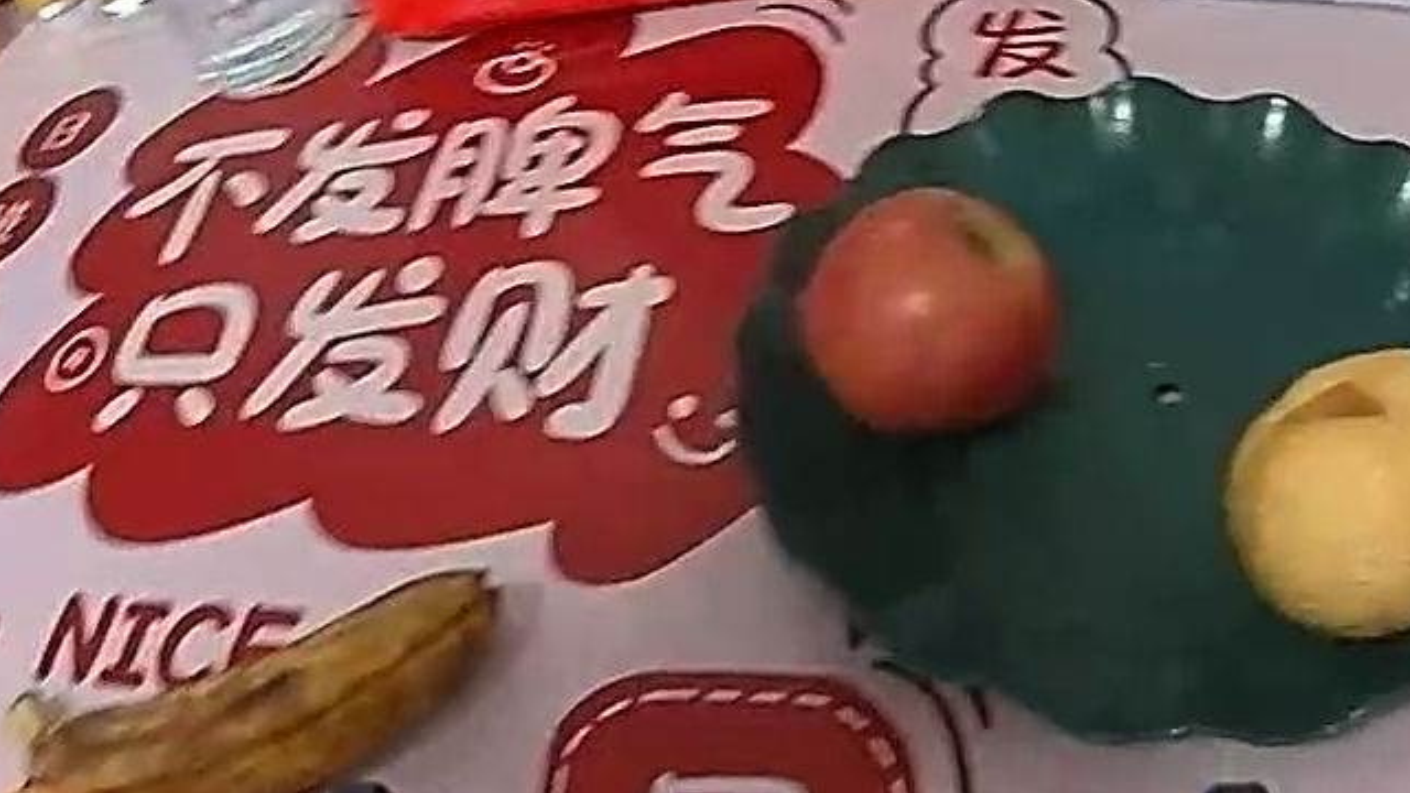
Comparing the apple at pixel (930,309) and the dark green leaf-shaped tray at pixel (1040,558), the physically smaller object is the apple.
In image terms, the vertical direction the dark green leaf-shaped tray at pixel (1040,558) must move to reach the apple is up.
The direction the apple must move sideways to be horizontally centred in the image is left.
